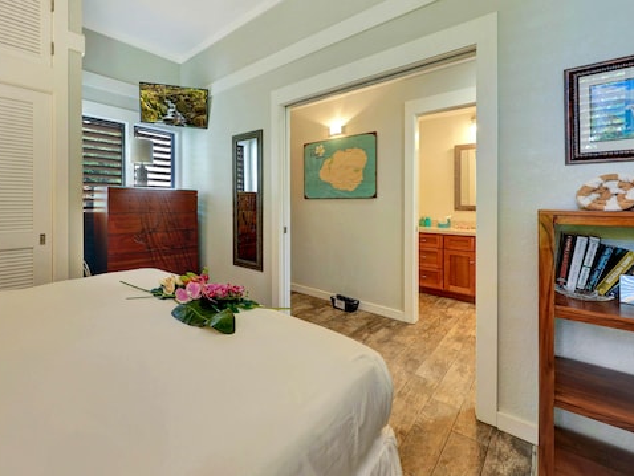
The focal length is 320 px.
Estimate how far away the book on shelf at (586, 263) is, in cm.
136.2
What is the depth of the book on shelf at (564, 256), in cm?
141.9
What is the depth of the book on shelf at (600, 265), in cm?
134.6
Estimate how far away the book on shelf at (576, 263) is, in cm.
138.2
